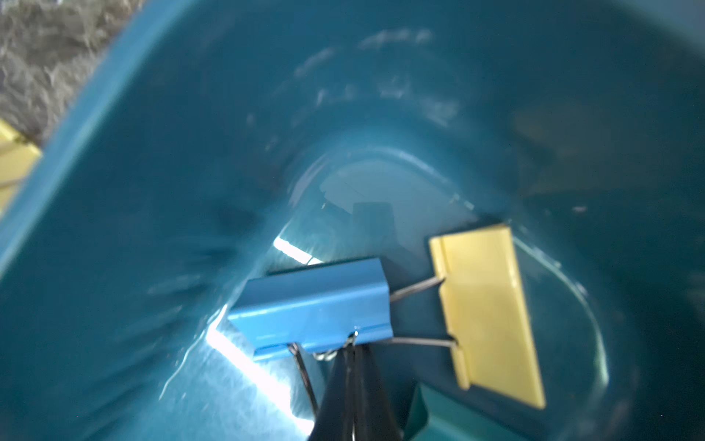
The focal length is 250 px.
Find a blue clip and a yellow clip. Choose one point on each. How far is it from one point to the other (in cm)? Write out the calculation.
Blue clip: pixel (309, 307), depth ≈ 8.1 cm
Yellow clip: pixel (495, 362), depth ≈ 8.3 cm
Difference in the image plane ≈ 6.5 cm
Depth difference = 8.3 − 8.1 = 0.2 cm
Distance = √(difference in the image plane² + depth difference²) = √(6.5² + 0.2²) = 6.5 cm
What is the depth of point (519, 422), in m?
0.090
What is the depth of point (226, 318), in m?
0.096
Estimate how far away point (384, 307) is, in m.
0.083
